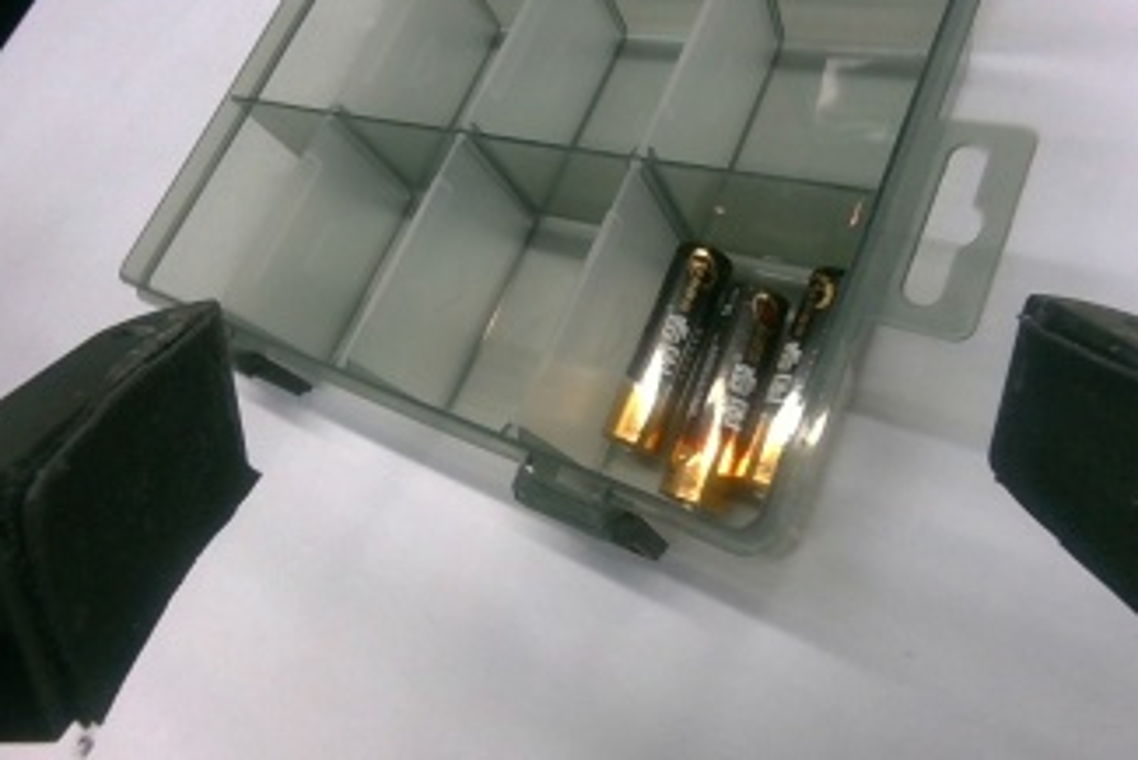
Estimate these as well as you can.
Measured across, the battery at (660, 369) comes to 1.3cm.
The real-world length of the battery at (660, 369) comes to approximately 4.8cm.
The camera depth at the battery at (660, 369) is 17.0cm.
